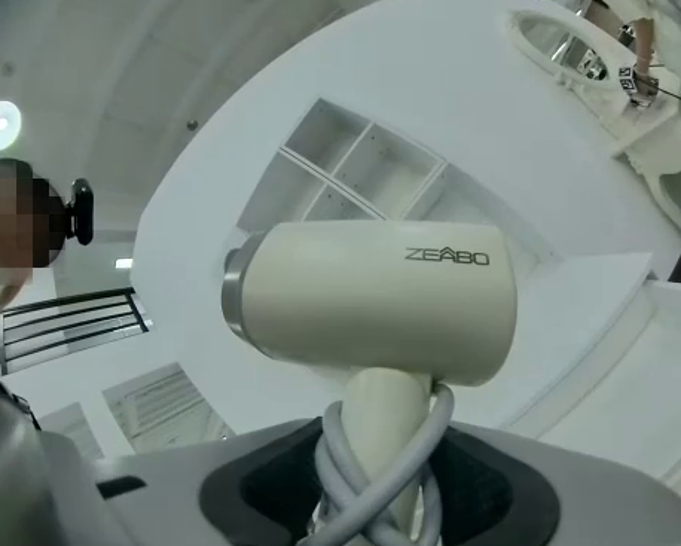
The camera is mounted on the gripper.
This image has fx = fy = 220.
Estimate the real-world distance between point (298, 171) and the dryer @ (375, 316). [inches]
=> 46.8 inches
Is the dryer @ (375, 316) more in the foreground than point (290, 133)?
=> yes
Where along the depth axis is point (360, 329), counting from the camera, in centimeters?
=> 8.1 centimeters
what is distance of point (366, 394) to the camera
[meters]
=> 0.084 meters
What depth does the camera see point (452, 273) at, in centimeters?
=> 7.9 centimeters
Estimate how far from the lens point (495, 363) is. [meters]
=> 0.072 meters
